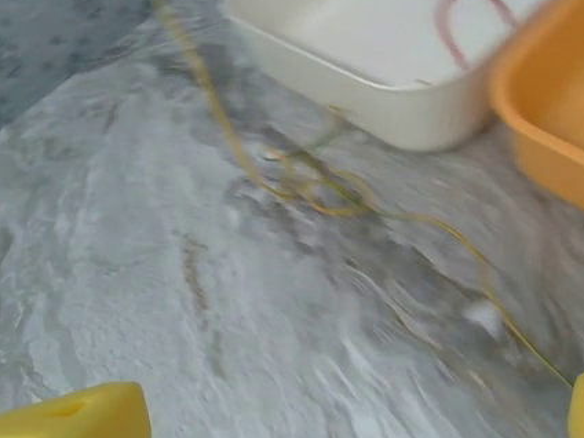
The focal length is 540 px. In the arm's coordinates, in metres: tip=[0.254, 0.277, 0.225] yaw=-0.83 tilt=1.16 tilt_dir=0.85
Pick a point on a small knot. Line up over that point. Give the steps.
Small knot: at (307, 175)
Going straight down, the gripper lands: below the picture
Offset right in the picture ≈ -0.084 m
Offset up in the picture ≈ 0.250 m
Picture right, in the arm's axes = (cos(yaw), sin(yaw)) = (cos(-0.83), sin(-0.83)) = (0.675, -0.738)
Picture up, in the arm's axes = (-sin(yaw), cos(yaw)) = (0.738, 0.675)
Move = offset right × picture right + offset up × picture up = -0.084 × (0.675, -0.738) + 0.250 × (0.738, 0.675) = (0.128, 0.231) m
Target = tip + move = (0.254, 0.277) + (0.128, 0.231) = (0.382, 0.508) m
Distance to move = √(0.128² + 0.231²) = 0.264 m
Lined up before moving (within 0.02 m)? 0.264 ≥ 0.02, so no
